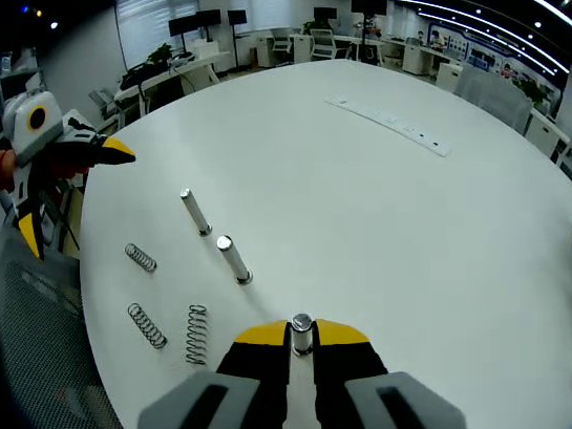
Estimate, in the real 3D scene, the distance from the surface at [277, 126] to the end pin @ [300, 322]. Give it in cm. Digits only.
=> 35.6
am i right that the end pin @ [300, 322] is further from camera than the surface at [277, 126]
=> nope
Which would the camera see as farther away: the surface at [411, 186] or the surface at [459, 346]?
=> surface at [411, 186]
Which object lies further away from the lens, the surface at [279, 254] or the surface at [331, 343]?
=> surface at [279, 254]
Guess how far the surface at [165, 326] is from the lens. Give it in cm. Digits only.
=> 16.7
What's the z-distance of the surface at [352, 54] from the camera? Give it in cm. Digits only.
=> 281.2
